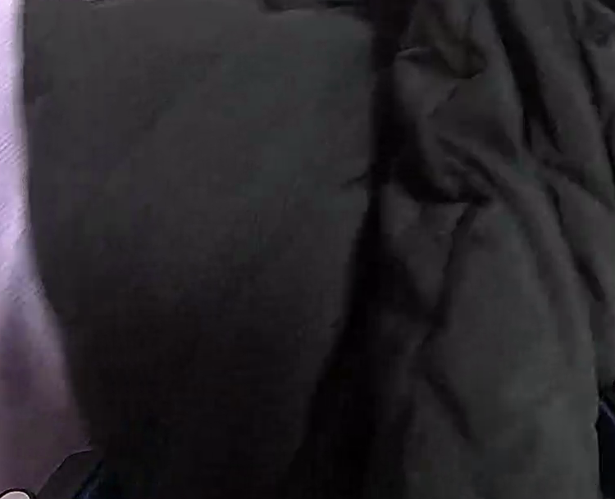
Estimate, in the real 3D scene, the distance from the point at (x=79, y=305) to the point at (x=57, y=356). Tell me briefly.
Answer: approx 2.1 cm
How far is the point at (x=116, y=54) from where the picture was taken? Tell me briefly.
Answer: It's roughly 11.9 cm from the lens.
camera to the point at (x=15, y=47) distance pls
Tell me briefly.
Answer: I'd estimate 12.1 cm.
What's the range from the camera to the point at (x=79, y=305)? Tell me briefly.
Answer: About 11.0 cm from the camera.
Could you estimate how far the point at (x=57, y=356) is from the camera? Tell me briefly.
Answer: 11.9 cm, roughly.
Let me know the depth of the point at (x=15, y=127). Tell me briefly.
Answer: About 12.1 cm from the camera.
